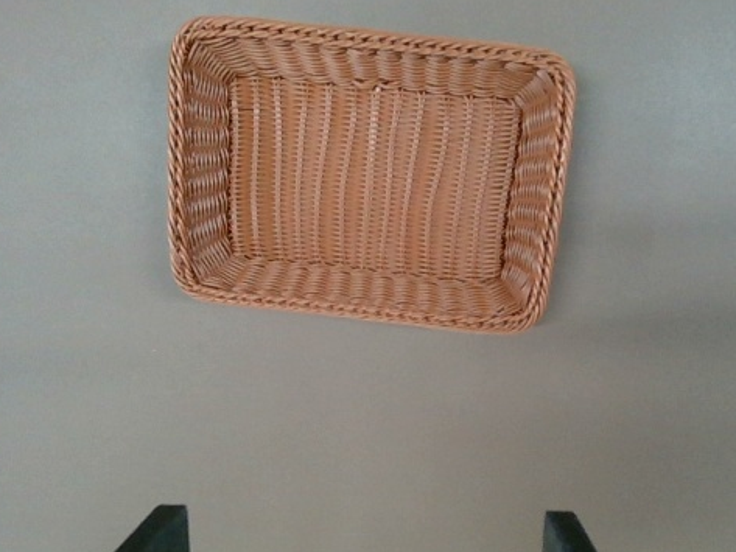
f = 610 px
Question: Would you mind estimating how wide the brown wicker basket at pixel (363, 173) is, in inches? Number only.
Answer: 9.5

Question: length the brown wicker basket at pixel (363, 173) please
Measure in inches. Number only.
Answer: 13.5

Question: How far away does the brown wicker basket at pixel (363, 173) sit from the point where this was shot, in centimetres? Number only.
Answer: 57.7

